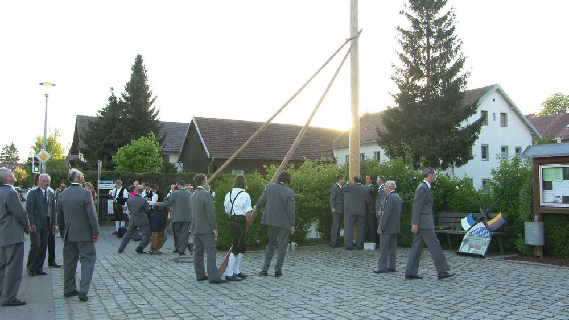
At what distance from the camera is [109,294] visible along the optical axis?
7.27 m

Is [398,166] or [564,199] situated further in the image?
[398,166]

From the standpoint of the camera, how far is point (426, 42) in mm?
31531

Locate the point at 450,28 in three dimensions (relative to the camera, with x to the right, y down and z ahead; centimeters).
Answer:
(1112, -882, 3128)

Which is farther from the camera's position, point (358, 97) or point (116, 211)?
point (116, 211)

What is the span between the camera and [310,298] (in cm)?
685

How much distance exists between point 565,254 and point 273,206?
6.40 metres

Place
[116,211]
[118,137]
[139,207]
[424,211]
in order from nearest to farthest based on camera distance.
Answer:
[424,211]
[139,207]
[116,211]
[118,137]

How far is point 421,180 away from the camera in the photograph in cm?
1305

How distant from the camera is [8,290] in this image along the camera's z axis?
6.55 metres

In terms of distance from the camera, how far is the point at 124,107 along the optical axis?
137ft

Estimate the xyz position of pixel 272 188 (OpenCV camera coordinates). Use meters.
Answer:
(-0.23, 0.54, 8.88)

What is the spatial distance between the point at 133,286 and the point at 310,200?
6.79 metres

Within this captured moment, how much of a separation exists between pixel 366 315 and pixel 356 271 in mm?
3383

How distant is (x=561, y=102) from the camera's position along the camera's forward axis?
69188 millimetres

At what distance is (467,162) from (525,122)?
18.0 metres

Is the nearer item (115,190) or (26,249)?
(26,249)

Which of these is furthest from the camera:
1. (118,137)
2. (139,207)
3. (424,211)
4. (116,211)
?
(118,137)

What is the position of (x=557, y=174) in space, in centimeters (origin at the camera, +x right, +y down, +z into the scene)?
(583, 30, 994)

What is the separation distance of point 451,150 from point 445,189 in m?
18.2

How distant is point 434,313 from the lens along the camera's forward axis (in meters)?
5.98

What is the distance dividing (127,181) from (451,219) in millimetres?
17742

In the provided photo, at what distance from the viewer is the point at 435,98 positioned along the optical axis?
31.0m
